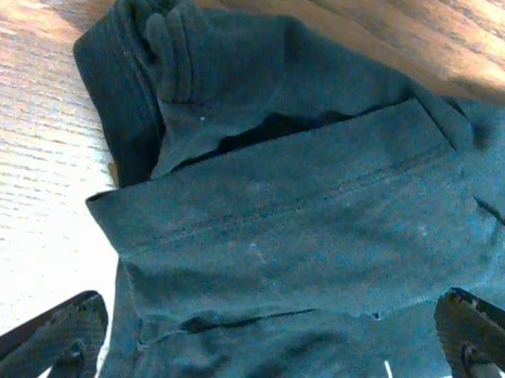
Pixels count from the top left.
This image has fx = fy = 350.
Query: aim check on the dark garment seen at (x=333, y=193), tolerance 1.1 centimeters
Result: No
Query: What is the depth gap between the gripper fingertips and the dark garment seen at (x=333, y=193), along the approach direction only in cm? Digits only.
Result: 5.0
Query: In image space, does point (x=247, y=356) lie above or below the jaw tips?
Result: Below
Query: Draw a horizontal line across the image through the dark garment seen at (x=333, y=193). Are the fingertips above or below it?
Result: Below
